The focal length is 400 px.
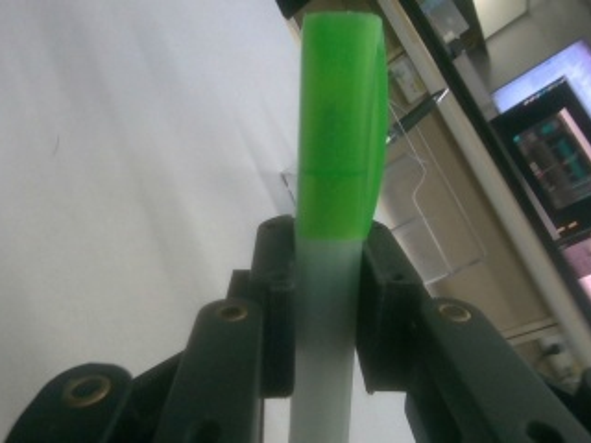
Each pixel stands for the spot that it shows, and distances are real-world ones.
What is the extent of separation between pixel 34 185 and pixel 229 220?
11.1cm

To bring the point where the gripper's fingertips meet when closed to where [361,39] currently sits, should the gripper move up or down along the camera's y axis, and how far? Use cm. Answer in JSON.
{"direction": "up", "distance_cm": 3.9}

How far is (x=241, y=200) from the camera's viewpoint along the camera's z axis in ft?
0.876

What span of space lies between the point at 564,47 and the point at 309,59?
4.409 m

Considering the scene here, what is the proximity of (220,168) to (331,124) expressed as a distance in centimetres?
20.0

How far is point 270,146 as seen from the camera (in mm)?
337

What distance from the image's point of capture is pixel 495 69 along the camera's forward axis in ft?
12.519

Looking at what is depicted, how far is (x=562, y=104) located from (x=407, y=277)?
183.7cm

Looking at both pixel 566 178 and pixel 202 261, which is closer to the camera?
pixel 202 261

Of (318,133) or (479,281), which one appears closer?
(318,133)

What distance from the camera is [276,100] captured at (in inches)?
15.45

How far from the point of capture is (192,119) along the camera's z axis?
0.872 ft

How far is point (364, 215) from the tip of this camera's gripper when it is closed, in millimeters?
33

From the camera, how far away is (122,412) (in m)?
0.052

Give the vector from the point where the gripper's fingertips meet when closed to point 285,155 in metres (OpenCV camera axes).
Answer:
(-0.015, -0.064, 0.239)

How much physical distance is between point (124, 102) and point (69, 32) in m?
0.045

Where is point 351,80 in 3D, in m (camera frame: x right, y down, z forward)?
(0.010, -0.025, 0.072)

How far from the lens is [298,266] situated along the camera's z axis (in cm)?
8.4

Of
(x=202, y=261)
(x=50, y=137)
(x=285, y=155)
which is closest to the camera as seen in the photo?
(x=50, y=137)

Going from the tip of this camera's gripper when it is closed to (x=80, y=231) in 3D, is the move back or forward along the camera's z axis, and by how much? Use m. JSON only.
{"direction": "forward", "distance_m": 0.051}

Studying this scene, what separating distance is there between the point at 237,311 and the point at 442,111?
1.695 meters

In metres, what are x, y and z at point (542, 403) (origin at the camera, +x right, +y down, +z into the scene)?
(0.031, 0.023, 0.051)

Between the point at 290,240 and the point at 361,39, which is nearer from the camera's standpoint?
the point at 361,39

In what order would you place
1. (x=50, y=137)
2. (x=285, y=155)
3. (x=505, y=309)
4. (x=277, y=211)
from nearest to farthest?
1. (x=50, y=137)
2. (x=277, y=211)
3. (x=285, y=155)
4. (x=505, y=309)

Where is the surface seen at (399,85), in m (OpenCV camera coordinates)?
(0.426, -0.555, 1.651)

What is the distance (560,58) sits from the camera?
3.490m

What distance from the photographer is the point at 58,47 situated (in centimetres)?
20.1
